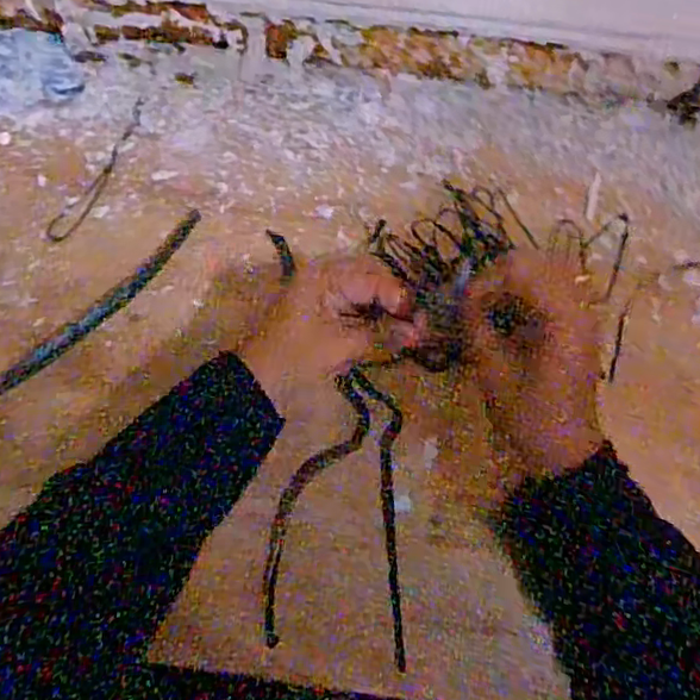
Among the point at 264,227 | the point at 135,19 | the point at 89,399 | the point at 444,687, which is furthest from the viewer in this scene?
the point at 135,19

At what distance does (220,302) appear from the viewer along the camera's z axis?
0.490 meters

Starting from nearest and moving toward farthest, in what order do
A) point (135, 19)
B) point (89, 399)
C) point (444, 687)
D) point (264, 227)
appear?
point (444, 687) < point (89, 399) < point (264, 227) < point (135, 19)

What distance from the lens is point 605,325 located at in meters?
0.493

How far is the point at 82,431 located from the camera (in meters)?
0.445

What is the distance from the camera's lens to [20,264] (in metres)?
0.494

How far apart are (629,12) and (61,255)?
0.687 meters

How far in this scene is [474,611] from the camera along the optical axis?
1.368 feet

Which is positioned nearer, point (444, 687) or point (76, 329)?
point (444, 687)

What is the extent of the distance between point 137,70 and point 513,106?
300mm

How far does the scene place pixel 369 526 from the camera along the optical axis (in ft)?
1.423

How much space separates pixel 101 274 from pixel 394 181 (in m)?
0.223

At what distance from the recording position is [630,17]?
0.822m

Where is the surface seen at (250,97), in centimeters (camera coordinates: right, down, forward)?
(-7.9, -20.1, 57.0)

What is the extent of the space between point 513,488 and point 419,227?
0.195 metres

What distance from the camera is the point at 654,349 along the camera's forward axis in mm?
499

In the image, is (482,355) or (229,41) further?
(229,41)

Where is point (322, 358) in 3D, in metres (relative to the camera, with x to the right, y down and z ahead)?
(-0.018, 0.006, 0.471)

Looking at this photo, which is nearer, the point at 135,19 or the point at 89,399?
the point at 89,399

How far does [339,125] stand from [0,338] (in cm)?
29.5

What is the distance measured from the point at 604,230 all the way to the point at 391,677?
1.111 feet

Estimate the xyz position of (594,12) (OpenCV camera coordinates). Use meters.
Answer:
(0.283, -0.391, 0.833)

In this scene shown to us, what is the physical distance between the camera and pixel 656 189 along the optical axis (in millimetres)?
558
